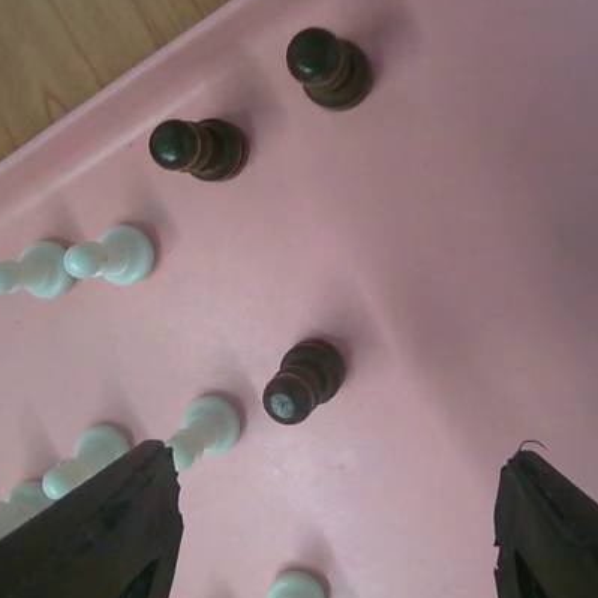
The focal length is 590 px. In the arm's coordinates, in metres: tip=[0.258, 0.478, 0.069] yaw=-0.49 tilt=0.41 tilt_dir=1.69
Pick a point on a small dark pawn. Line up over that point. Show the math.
Small dark pawn: at (210, 150)
Spot straight below the gripper: (394, 384)
Gap right in the picture ≈ -0.040 m
Gap up in the picture ≈ 0.056 m
Picture right, in the arm's axes = (cos(yaw), sin(yaw)) = (cos(-0.49), sin(-0.49)) = (0.882, -0.471)
Picture up, in the arm's axes = (-sin(yaw), cos(yaw)) = (0.471, 0.882)
Move = gap right × picture right + gap up × picture up = -0.040 × (0.882, -0.471) + 0.056 × (0.471, 0.882) = (-0.009, 0.068) m
Target = tip + move = (0.258, 0.478) + (-0.009, 0.068) = (0.249, 0.546) m
Distance to move = √((-0.009)² + 0.068²) = 0.069 m
Lined up before the move (within 0.02 m)? 0.069 ≥ 0.02, so no
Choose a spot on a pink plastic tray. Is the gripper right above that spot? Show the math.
Pink plastic tray: at (550, 240)
Spot straight below the gripper: (394, 384)
Gap right in the picture ≈ 0.035 m
Gap up in the picture ≈ 0.036 m
Picture right, in the arm's axes = (cos(yaw), sin(yaw)) = (cos(-0.49), sin(-0.49)) = (0.882, -0.471)
Picture up, in the arm's axes = (-sin(yaw), cos(yaw)) = (0.471, 0.882)
Move = gap right × picture right + gap up × picture up = 0.035 × (0.882, -0.471) + 0.036 × (0.471, 0.882) = (0.048, 0.015) m
Target = tip + move = (0.258, 0.478) + (0.048, 0.015) = (0.306, 0.493) m
Distance to move = √(0.048² + 0.015²) = 0.050 m
Lined up (within 0.02 m)? 0.050 ≥ 0.02, so no
